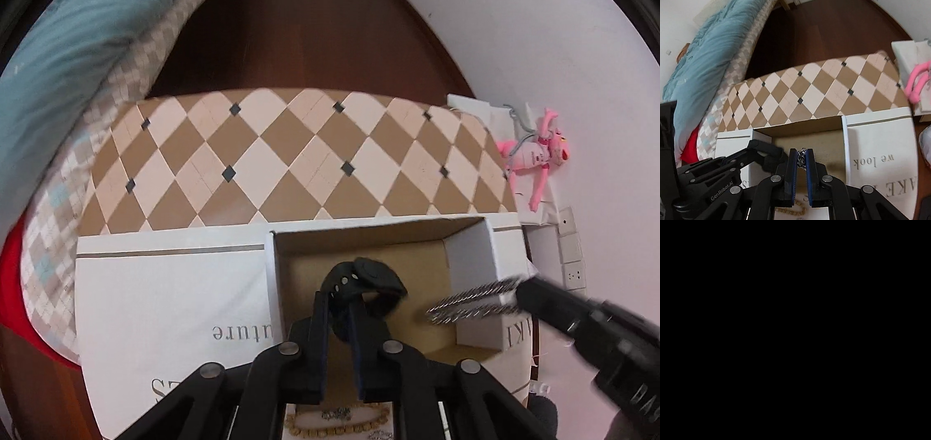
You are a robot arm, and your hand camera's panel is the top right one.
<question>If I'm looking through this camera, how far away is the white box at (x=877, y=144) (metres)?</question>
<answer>0.212 metres.</answer>
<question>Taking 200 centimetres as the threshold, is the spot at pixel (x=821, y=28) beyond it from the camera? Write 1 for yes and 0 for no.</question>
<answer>0</answer>
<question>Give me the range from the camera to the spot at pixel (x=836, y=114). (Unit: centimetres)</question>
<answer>27.1 centimetres.</answer>
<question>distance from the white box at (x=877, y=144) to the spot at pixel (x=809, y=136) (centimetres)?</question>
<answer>14.3 centimetres.</answer>
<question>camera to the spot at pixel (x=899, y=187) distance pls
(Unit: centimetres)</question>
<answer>15.7 centimetres.</answer>
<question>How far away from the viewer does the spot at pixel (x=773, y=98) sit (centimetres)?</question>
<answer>36.1 centimetres.</answer>
